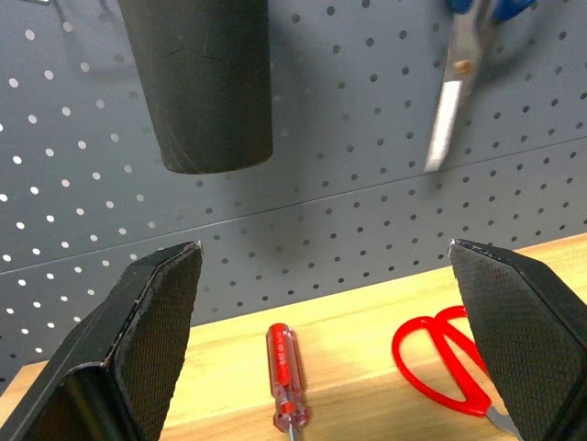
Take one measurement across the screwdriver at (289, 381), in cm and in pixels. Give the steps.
Actual span ~ 2.1 cm
Edges: (271, 383), (301, 380)
Span in pixels = sqrt((301 - 271)**2 + (383 - 380)**2) = 30 px
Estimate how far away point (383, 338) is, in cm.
29.6
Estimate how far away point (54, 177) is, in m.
0.28
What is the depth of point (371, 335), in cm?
30.0
